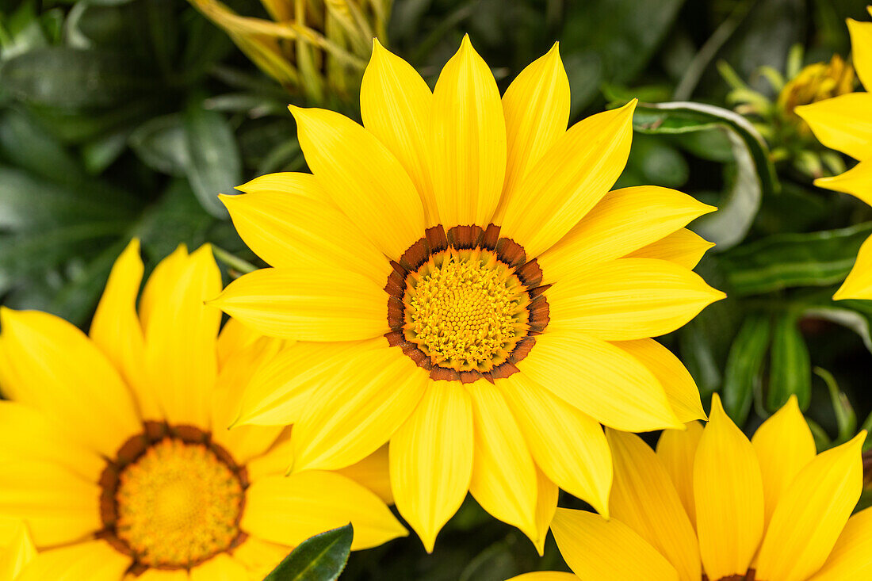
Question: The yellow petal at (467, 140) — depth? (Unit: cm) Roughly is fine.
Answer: 18 centimeters

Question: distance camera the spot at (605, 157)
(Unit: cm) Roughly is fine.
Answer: 18 centimeters

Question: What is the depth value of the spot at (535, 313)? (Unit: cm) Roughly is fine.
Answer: 20 centimeters

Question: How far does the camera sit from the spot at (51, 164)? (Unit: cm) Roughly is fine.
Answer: 25 centimeters

